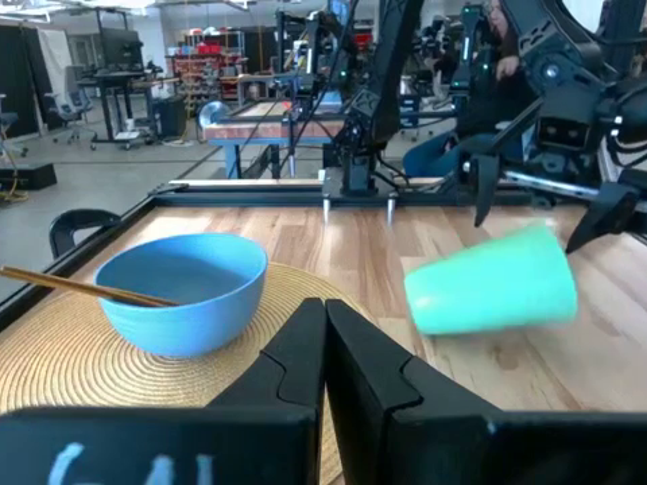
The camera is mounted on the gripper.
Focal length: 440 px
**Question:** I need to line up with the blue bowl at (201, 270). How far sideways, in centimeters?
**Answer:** left 10.7 centimeters

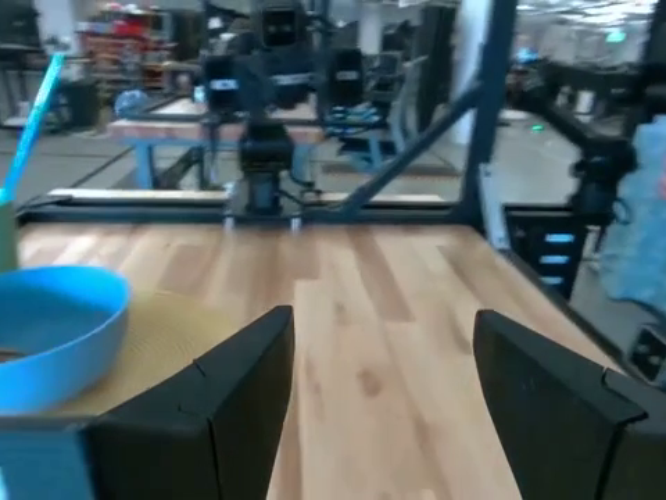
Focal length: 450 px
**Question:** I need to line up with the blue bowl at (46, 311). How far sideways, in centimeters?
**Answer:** left 30.3 centimeters

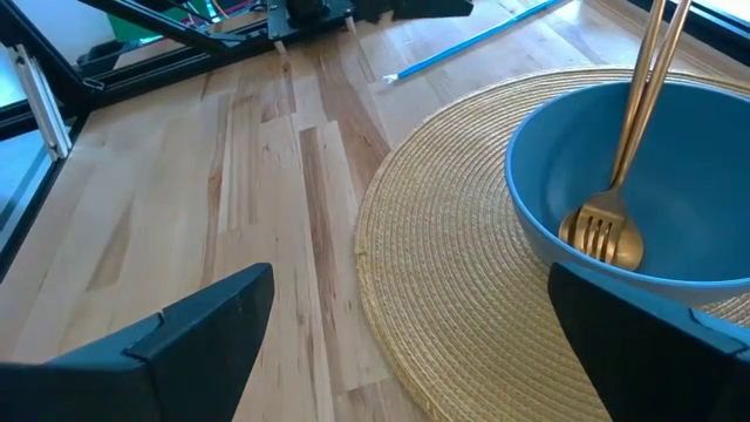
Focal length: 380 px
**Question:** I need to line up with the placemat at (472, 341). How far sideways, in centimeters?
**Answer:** right 4.6 centimeters

